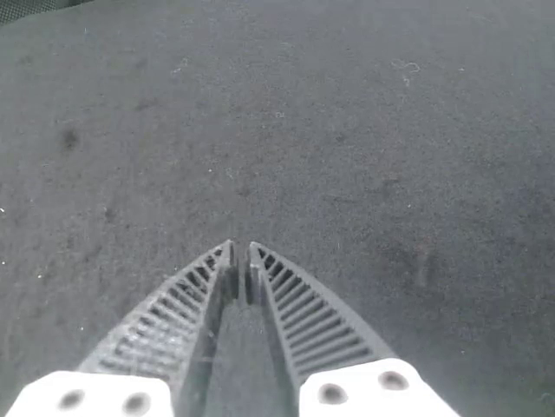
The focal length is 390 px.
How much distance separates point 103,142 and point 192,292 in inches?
7.94

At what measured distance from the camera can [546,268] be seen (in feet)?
0.65

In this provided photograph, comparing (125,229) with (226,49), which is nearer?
(125,229)

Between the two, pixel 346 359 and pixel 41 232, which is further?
pixel 41 232

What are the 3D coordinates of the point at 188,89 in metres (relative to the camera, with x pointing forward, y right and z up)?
(0.288, -0.061, 0.082)

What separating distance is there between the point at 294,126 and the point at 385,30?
0.10m

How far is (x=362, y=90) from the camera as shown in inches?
10.46

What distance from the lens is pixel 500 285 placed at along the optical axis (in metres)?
0.20

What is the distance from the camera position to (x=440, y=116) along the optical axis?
248 mm

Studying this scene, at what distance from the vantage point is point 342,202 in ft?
0.75

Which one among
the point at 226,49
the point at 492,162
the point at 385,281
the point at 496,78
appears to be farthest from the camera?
the point at 226,49

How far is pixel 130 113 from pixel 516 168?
0.829 feet

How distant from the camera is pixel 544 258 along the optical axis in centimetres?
19.9

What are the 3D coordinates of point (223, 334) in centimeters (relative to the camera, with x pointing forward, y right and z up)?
(20.3, -2.5, -6.8)

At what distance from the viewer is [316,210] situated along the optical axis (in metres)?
0.23

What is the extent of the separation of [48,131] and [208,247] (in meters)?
0.16

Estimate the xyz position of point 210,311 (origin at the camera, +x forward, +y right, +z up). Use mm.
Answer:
(107, -17, -29)

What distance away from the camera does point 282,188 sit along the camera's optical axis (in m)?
0.24

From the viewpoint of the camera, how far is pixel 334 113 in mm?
260

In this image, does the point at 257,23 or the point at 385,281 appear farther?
the point at 257,23

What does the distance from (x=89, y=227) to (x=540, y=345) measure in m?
0.25

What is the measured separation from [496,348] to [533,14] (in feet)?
0.77

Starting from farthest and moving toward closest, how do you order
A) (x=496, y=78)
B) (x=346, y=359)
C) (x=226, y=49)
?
(x=226, y=49) > (x=496, y=78) > (x=346, y=359)
